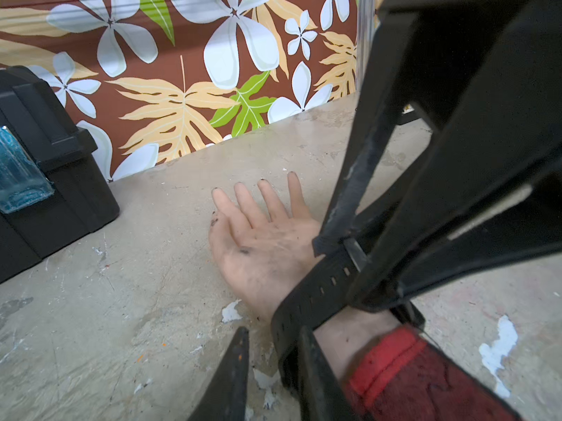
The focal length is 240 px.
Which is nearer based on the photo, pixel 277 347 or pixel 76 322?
pixel 277 347

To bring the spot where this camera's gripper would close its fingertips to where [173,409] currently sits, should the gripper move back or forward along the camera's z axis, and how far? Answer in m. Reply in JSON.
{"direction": "forward", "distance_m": 0.050}

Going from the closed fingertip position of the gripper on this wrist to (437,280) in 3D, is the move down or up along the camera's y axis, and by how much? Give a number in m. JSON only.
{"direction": "up", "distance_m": 0.029}

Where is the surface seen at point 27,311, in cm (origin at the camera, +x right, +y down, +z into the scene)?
(-24.3, 9.1, 22.2)

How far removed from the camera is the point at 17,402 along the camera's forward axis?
16.1 cm

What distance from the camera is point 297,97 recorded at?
649 mm

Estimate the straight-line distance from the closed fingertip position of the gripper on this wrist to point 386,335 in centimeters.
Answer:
4.6

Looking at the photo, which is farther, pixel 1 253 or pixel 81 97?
pixel 81 97

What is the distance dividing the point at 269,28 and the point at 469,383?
64.7cm

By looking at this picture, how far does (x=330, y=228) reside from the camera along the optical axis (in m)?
0.094

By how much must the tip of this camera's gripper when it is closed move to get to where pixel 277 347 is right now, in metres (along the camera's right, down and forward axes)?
(0.000, 0.012, 0.017)

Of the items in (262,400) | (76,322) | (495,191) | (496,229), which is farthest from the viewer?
(76,322)

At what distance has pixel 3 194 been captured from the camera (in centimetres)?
22.8

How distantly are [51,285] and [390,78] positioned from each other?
13.62 inches

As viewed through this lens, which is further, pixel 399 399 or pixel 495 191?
pixel 399 399

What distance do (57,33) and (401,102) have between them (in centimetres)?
54.2

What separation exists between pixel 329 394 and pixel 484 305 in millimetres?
166

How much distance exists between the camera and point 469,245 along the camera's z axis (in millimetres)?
75

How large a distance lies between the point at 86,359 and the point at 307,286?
0.626ft

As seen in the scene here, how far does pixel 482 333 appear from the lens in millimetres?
155

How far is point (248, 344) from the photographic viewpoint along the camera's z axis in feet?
0.290

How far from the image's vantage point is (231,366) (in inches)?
2.88

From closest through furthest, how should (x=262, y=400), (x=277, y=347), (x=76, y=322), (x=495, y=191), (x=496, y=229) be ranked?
(x=495, y=191) < (x=496, y=229) < (x=277, y=347) < (x=262, y=400) < (x=76, y=322)

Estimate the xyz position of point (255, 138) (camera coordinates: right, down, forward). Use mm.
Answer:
(-56, -148, 514)

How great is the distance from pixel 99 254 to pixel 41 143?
126 millimetres

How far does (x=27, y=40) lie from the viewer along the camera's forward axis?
350 mm

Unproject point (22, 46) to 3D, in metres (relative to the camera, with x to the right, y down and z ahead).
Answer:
(-0.398, -0.237, 0.349)
